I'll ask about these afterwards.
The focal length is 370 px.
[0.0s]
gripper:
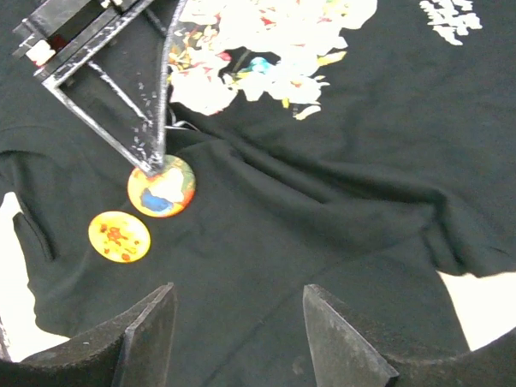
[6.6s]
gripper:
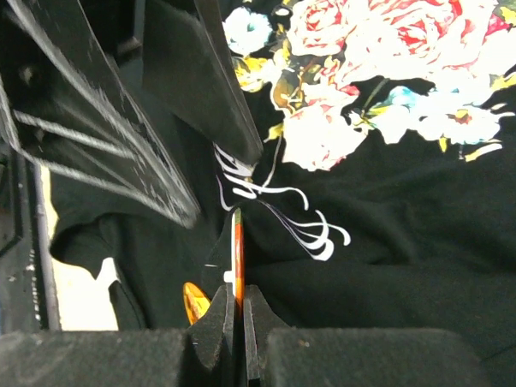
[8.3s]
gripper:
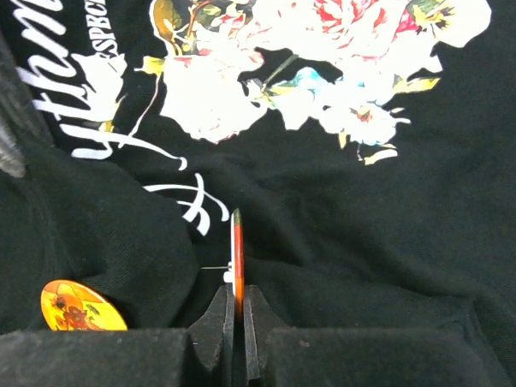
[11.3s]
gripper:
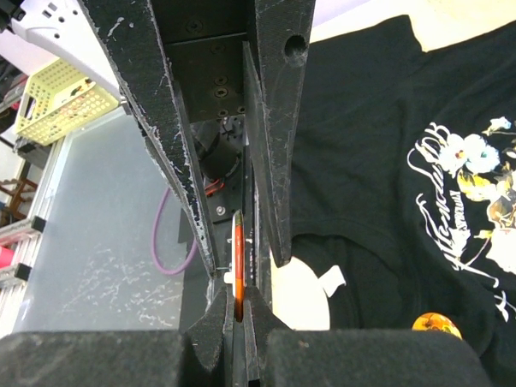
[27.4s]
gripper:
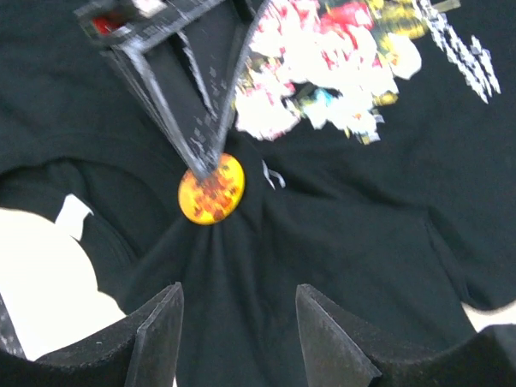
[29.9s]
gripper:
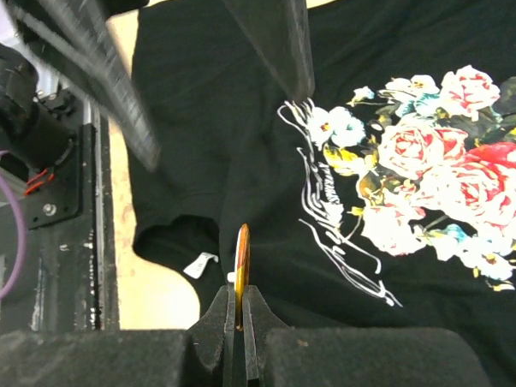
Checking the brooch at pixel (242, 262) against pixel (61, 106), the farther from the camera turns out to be pixel (61, 106).
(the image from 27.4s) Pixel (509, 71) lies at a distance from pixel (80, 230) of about thirty-eight centimetres.
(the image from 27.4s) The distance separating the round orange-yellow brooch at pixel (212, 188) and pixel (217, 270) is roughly eight centimetres.
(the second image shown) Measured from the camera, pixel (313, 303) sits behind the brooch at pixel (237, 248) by four centimetres.
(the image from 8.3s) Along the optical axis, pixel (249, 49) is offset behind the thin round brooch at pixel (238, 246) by six centimetres.
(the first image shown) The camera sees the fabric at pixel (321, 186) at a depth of twenty-four centimetres.
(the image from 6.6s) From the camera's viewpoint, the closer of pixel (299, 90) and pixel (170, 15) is pixel (170, 15).
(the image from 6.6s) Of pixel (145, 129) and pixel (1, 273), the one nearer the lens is pixel (145, 129).
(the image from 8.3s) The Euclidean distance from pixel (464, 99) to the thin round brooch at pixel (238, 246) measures thirteen centimetres.
